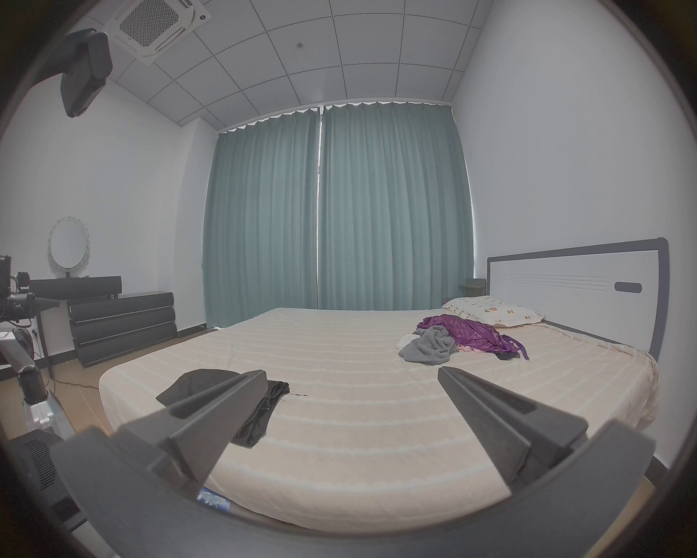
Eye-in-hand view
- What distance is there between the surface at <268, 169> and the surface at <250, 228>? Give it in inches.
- about 30.1in
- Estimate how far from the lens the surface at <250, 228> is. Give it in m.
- about 2.063m
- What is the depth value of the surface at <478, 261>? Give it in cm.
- about 169.5cm
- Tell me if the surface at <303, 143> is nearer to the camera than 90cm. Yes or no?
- no
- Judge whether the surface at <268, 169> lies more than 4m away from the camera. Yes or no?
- no
